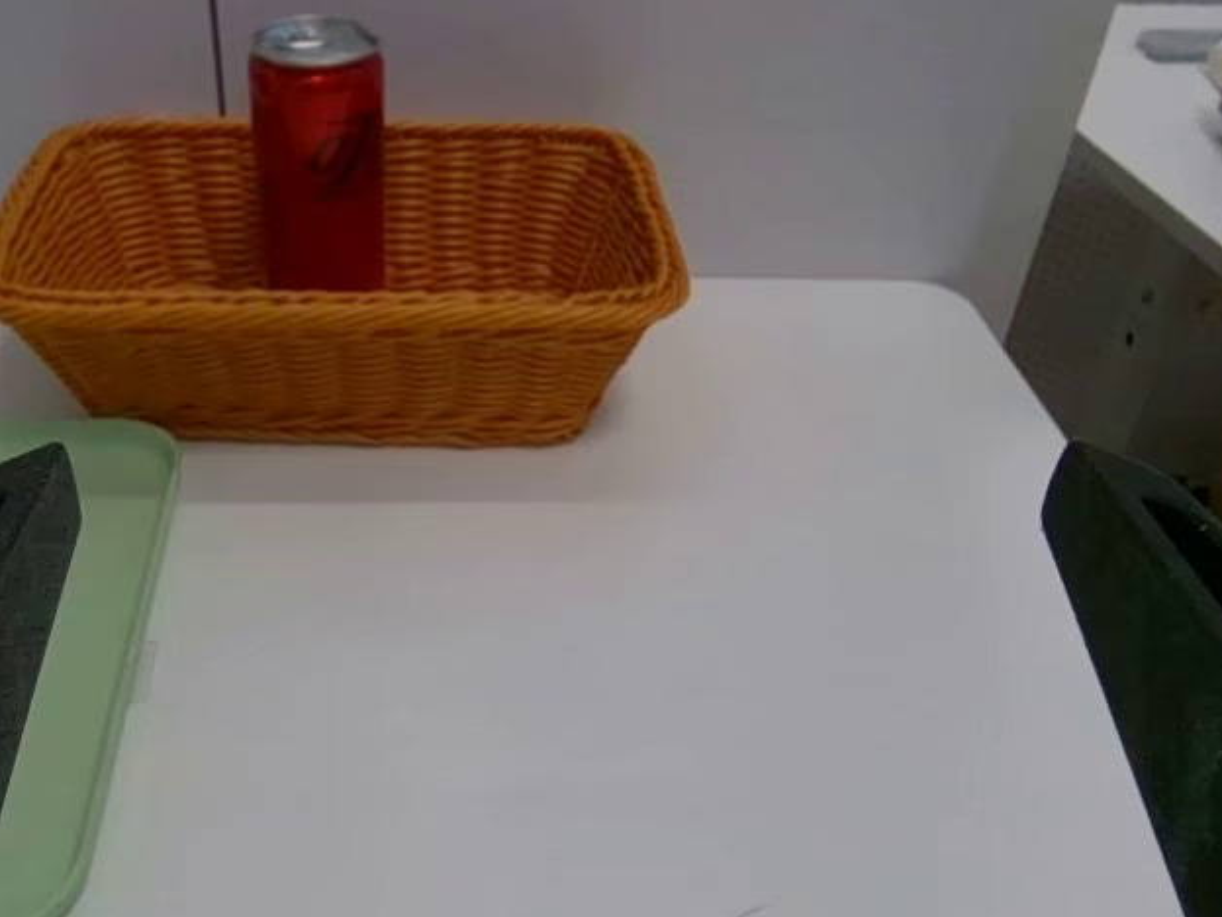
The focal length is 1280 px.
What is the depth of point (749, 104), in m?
0.654
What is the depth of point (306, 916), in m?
0.383
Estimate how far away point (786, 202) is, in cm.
68.8
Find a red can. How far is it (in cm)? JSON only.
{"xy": [310, 73], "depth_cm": 50.3}
